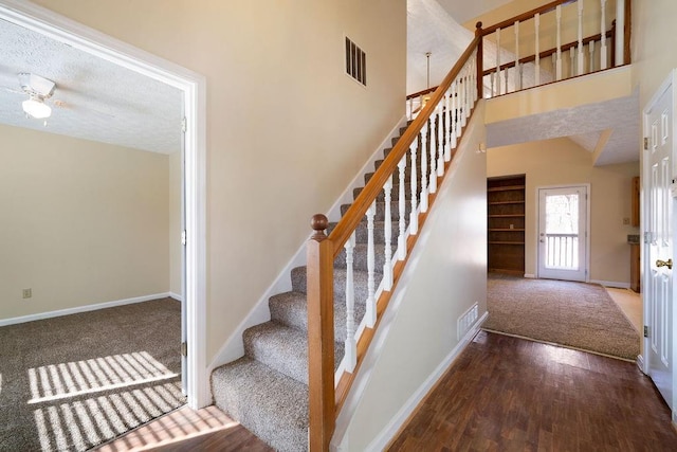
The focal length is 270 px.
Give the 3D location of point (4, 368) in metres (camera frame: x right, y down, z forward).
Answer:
(-2.62, 1.12, 2.12)

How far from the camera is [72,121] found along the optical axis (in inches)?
122

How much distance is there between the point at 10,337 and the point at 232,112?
341cm

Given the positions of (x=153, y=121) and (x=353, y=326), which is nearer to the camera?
(x=353, y=326)

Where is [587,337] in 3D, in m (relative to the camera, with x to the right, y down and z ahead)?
(2.49, 1.11, 2.71)

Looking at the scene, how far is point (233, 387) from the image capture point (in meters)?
1.56

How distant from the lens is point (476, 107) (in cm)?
286

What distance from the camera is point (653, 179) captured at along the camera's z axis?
6.29 ft

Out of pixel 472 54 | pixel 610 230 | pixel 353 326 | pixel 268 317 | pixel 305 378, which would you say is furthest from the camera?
pixel 610 230

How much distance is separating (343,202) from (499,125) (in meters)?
2.02

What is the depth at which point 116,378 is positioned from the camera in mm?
2010

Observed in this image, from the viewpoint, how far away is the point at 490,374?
2.07m

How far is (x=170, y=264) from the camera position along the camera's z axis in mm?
4512

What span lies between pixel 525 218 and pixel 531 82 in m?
3.37

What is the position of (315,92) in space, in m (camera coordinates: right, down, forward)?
(-0.21, -1.24, 2.51)

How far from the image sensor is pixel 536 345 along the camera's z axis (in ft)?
8.37

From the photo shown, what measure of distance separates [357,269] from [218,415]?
50.6 inches

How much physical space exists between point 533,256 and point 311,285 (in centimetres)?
642

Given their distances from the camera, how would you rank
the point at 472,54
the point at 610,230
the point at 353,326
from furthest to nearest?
the point at 610,230
the point at 472,54
the point at 353,326

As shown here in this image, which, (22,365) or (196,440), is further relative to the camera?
(22,365)

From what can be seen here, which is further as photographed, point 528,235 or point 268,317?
point 528,235

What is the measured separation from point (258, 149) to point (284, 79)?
676 millimetres

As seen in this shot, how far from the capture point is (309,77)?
2445mm
